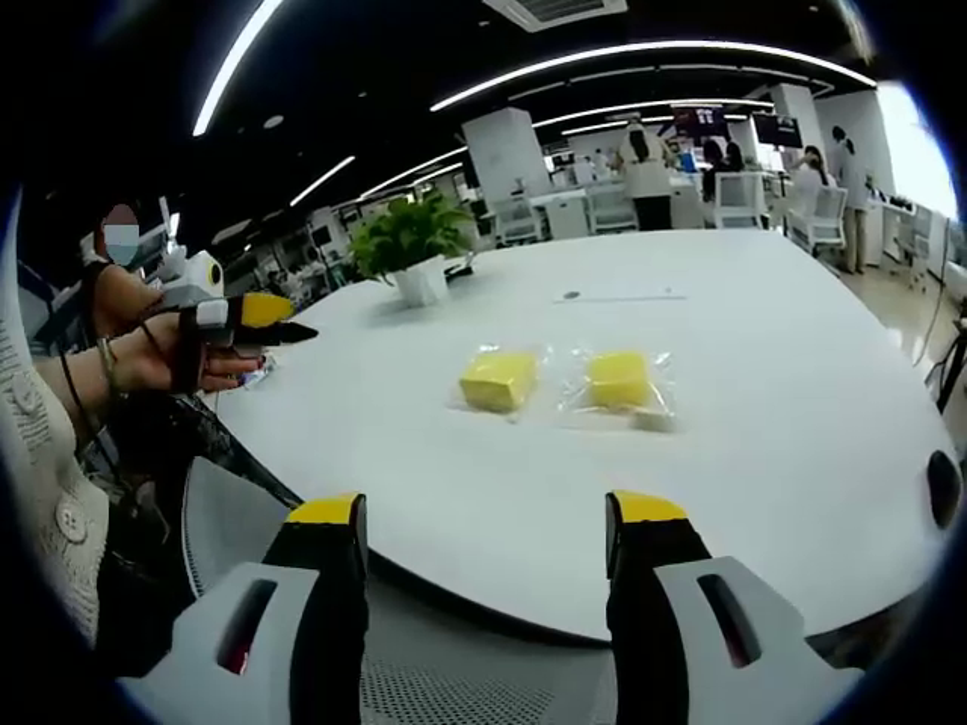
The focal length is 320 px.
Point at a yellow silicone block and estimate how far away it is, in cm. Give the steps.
Pixel: (499, 381)
Endpoints: (460, 382), (535, 382)
Size in pixels = 535 − 460 = 75 px
Real size ≈ 10.3 cm
Depth = focal length × real size ÷ size in pixels = 320 × 10.3 ÷ 75 = 43.9 cm
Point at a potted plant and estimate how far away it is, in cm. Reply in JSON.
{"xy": [404, 242], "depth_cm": 77.1}
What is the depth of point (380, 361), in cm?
67.9
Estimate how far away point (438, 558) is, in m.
0.253
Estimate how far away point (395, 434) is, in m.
0.439
